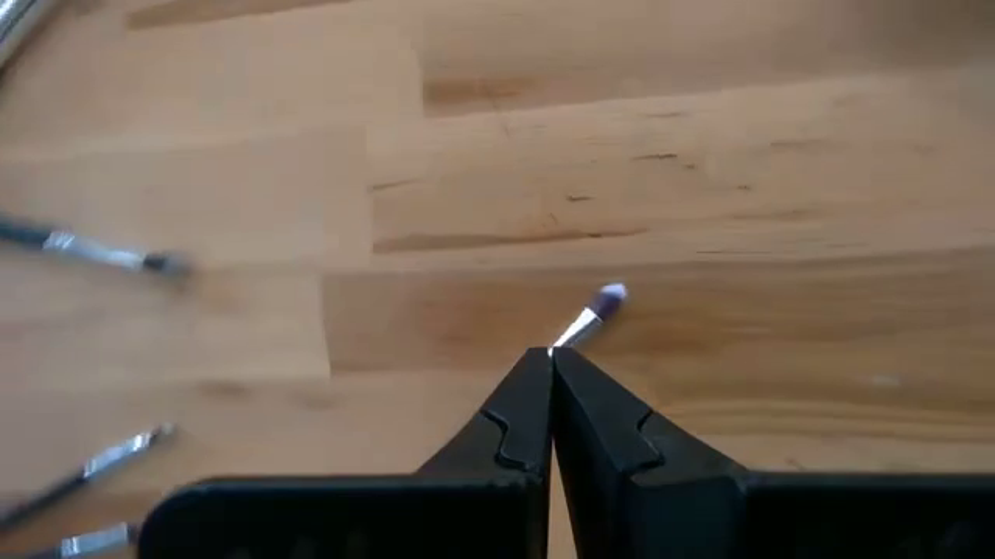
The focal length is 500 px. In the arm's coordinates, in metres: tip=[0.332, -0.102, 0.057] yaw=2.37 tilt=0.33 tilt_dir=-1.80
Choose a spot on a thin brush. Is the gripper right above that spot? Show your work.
Thin brush: at (599, 311)
Going straight down, the gripper lands at: (571, 315)
Error right in the image ≈ 0.010 m
Error up in the image ≈ 0.001 m
Image right, in the arm's axes = (cos(yaw), sin(yaw)) = (cos(2.37), sin(2.37)) = (-0.717, 0.697)
Image up, in the arm's axes = (-sin(yaw), cos(yaw)) = (-0.697, -0.717)
Move = error right * image right + error up * image up = 0.010 * (-0.717, 0.697) + 0.001 * (-0.697, -0.717) = (-0.008, 0.006) m
Target = tip + move = (0.332, -0.102) + (-0.008, 0.006) = (0.324, -0.096) m
Distance to move = sqrt((-0.008)^2 + 0.006^2) = 0.010 m
Lined up (within 0.02 m)? 0.010 < 0.02, so yes
